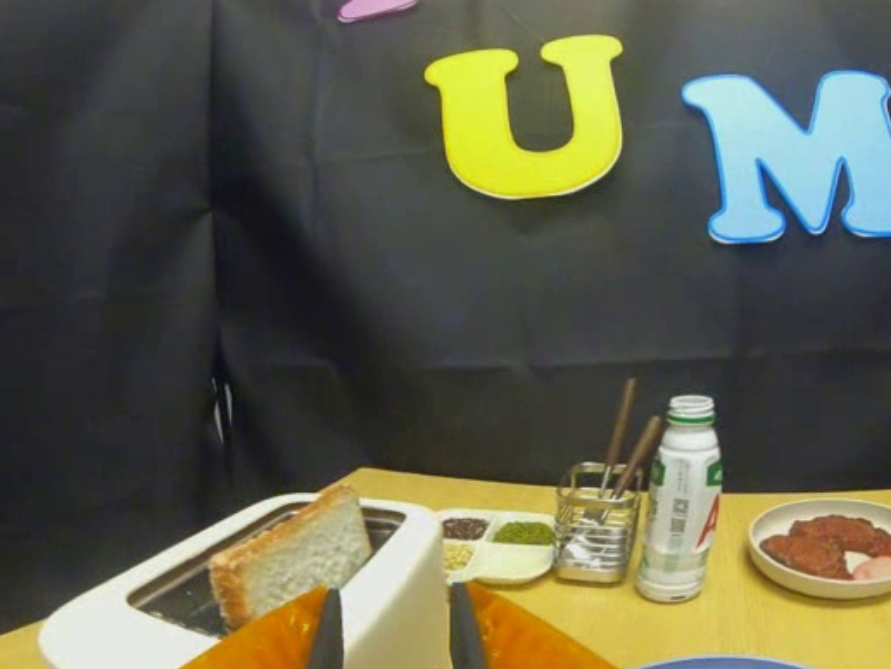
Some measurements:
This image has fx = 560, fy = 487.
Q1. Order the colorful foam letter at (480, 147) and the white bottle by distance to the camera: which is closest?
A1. the white bottle

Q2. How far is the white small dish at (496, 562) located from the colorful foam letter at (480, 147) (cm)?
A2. 66.6 centimeters

